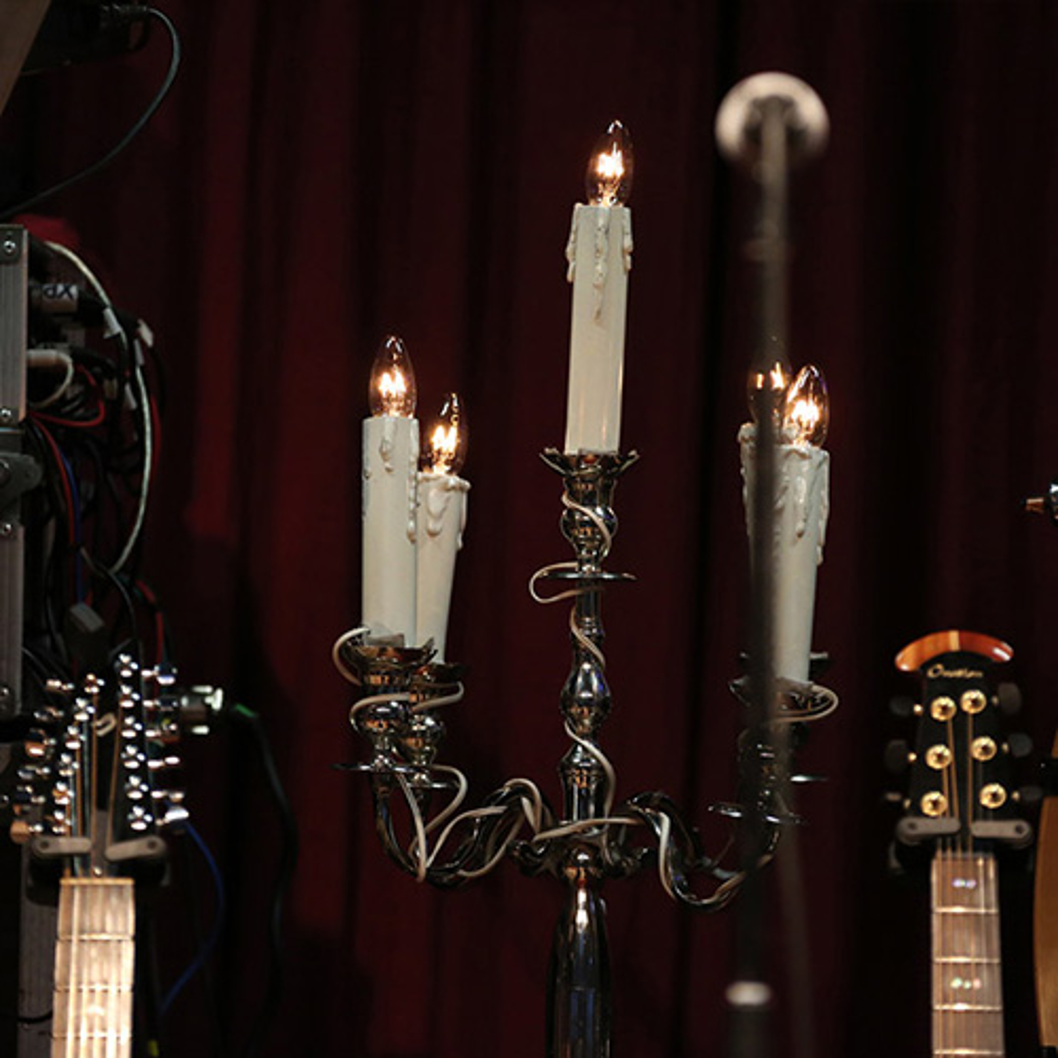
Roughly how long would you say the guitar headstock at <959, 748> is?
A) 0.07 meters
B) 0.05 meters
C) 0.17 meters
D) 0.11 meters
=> C)
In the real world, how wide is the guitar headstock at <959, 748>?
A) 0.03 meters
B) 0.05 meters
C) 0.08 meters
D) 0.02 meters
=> C)
